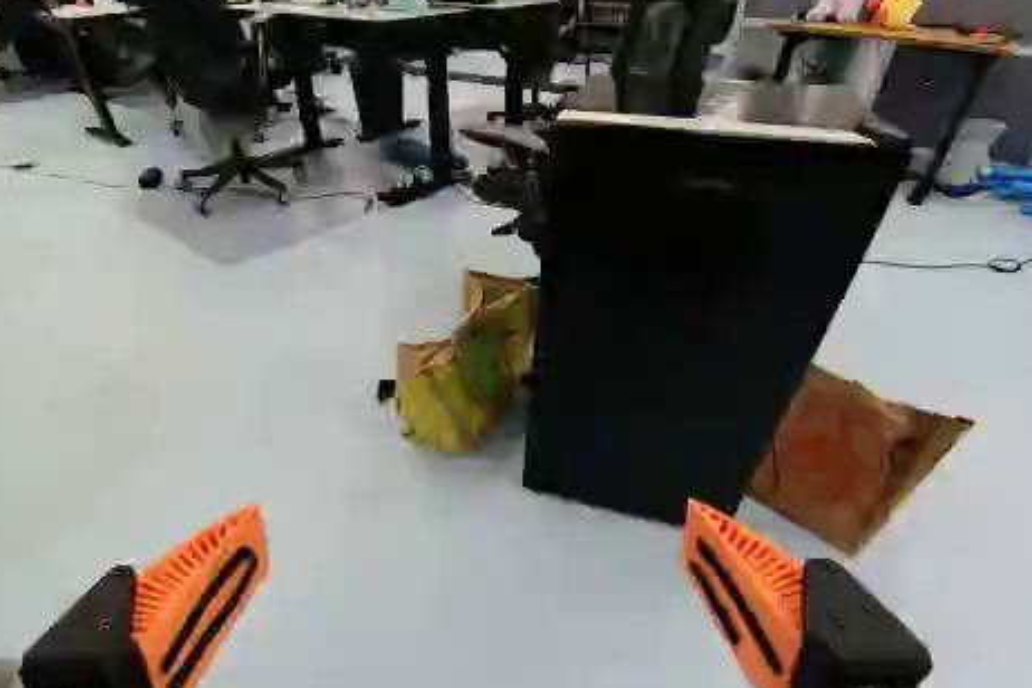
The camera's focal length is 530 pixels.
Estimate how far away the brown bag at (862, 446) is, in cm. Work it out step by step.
Real size ≈ 31.3 cm
Edges: (816, 532), (889, 399)
Size in the image = sqrt((889 - 816)^2 + (532 - 399)^2) = 152 px
Distance = focal length * real size / size in the image = 530 * 31.3 / 152 = 109.1 cm
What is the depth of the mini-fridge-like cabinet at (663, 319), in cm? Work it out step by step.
Real size ≈ 44.8 cm
Edges: (539, 310), (826, 333)
Size in the image = sqrt((826 - 539)^2 + (333 - 310)^2) = 288 px
Distance = focal length * real size / size in the image = 530 * 44.8 / 288 = 82.4 cm
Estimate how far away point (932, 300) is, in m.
1.91
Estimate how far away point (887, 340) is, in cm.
171.0
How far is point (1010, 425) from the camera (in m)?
1.41
